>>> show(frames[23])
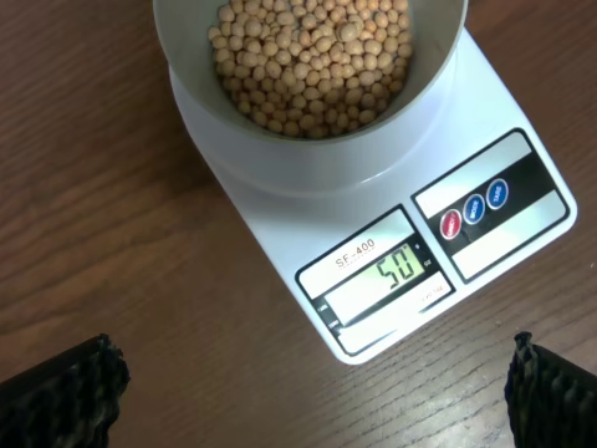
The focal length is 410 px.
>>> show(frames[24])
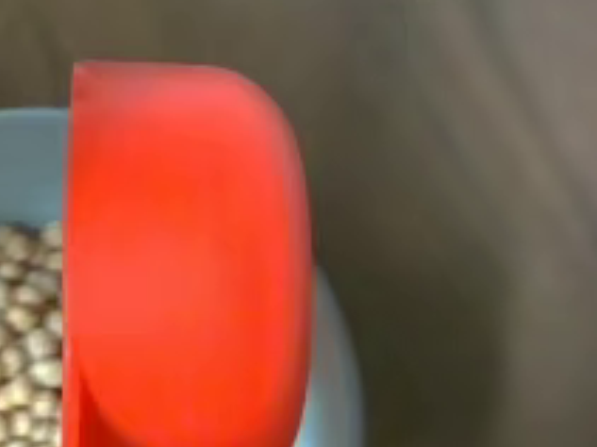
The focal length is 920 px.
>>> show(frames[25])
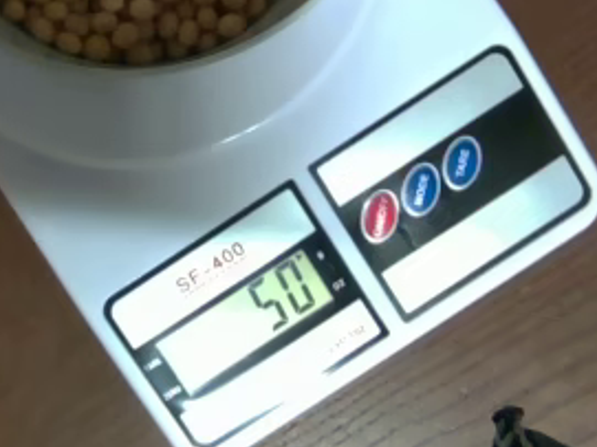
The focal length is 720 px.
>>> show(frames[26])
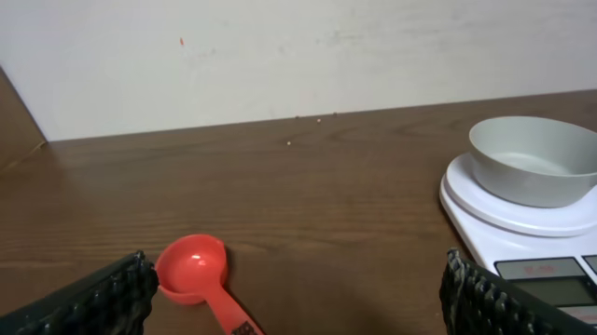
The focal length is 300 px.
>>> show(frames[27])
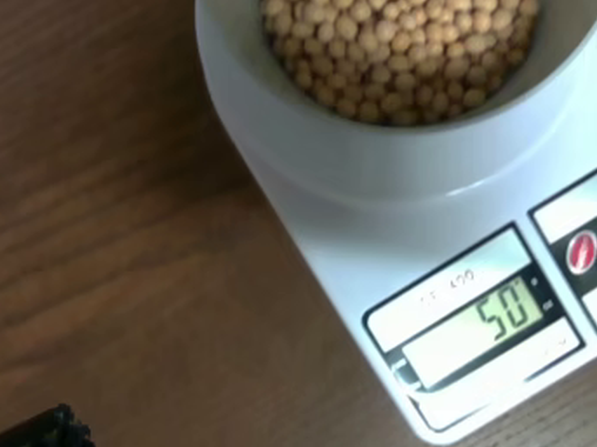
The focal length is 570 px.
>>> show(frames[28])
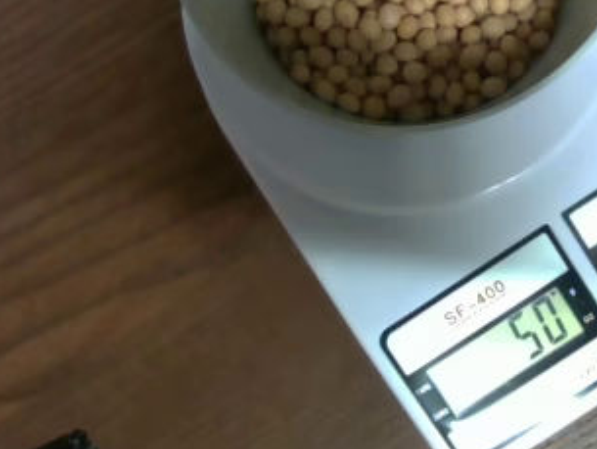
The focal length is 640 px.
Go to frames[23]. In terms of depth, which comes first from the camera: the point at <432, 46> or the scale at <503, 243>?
Pretty sure it's the point at <432, 46>.
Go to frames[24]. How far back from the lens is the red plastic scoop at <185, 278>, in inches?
It's roughly 4.2 inches from the lens.
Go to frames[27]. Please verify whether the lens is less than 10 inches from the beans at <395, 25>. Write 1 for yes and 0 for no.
1
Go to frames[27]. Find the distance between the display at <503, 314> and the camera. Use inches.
Approximately 8.0 inches.
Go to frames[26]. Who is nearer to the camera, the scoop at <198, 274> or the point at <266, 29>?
The scoop at <198, 274>, I think.
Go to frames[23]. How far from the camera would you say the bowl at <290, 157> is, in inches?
Its depth is about 7.1 inches.
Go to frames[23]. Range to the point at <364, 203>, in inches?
Somewhere near 8.2 inches.
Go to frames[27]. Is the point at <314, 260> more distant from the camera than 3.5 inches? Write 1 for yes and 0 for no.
1
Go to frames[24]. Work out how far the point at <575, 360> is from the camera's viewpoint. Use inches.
11.3 inches, roughly.
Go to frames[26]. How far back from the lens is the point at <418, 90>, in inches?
23.2 inches or so.
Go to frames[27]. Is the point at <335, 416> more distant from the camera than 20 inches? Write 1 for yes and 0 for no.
0
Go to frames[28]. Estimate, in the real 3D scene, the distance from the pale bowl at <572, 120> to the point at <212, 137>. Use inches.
Close to 5.2 inches.
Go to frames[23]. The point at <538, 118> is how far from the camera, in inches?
Its depth is about 8.7 inches.
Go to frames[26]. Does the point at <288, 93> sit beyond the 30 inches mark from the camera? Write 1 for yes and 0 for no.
0
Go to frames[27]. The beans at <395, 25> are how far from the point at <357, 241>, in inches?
About 3.0 inches apart.
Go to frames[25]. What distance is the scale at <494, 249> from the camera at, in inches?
Somewhere near 9.0 inches.
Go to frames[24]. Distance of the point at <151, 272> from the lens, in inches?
About 4.1 inches from the camera.
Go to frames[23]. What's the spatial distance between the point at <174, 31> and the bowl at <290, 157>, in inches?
The distance is about 2.7 inches.
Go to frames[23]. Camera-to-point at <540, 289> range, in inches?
Its depth is about 8.6 inches.
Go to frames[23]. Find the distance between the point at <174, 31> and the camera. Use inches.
6.4 inches.
